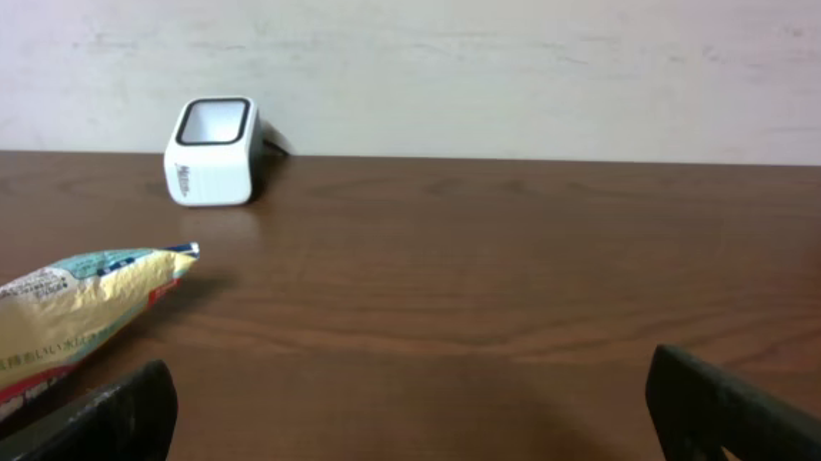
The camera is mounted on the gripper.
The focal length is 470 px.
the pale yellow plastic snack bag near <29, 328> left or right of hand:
Left.
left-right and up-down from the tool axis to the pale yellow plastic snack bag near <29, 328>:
20.3 centimetres left and 8.2 centimetres down.
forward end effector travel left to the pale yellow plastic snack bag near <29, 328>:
13.1 centimetres.
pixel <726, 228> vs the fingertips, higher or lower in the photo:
Higher.
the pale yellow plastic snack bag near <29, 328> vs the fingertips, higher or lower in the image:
Higher.
